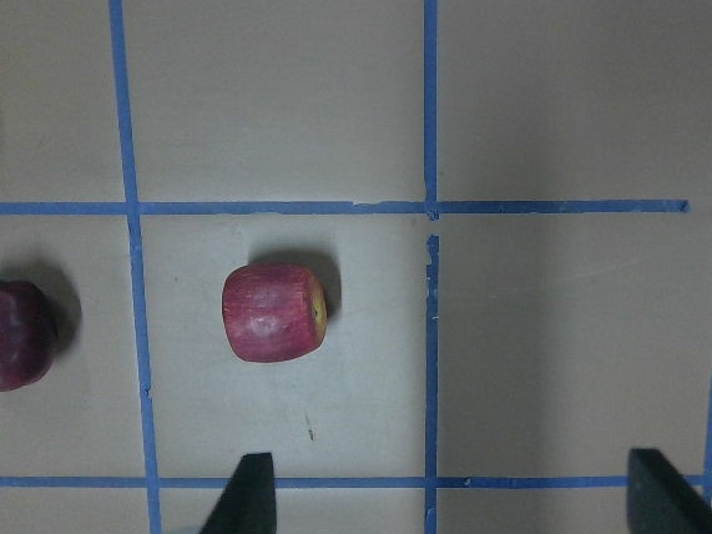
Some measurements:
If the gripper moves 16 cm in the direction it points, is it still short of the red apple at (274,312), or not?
Yes.
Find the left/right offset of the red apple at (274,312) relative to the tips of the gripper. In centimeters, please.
left: 10
